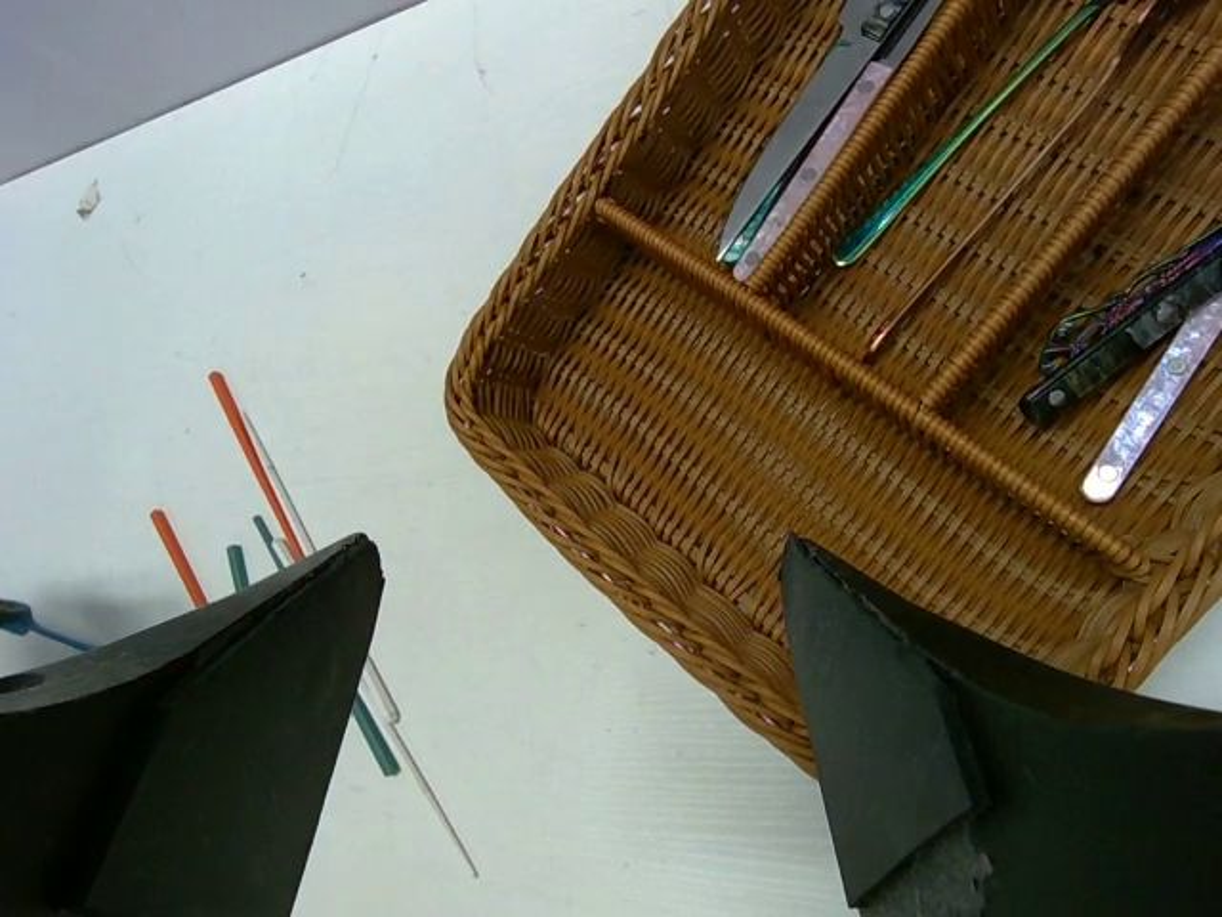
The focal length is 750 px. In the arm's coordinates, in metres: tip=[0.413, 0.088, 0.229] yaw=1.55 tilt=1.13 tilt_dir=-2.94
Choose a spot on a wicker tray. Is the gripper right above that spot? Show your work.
Wicker tray: at (676, 415)
Where the gripper would land: (794, 588)
Offset right in the image ≈ -0.053 m
Offset up in the image ≈ 0.085 m
Image right, in the arm's axes = (cos(yaw), sin(yaw)) = (cos(1.55), sin(1.55)) = (0.021, 1.000)
Image up, in the arm's axes = (-sin(yaw), cos(yaw)) = (-1.000, 0.021)
Move = offset right · image right + offset up · image up = -0.053 · (0.021, 1.000) + 0.085 · (-1.000, 0.021) = (-0.086, -0.051) m
Target = tip + move = (0.413, 0.088) + (-0.086, -0.051) = (0.327, 0.037) m
Distance to move = √((-0.086)² + (-0.051)²) = 0.100 m
Lined up (within 0.02 m)? 0.100 ≥ 0.02, so no
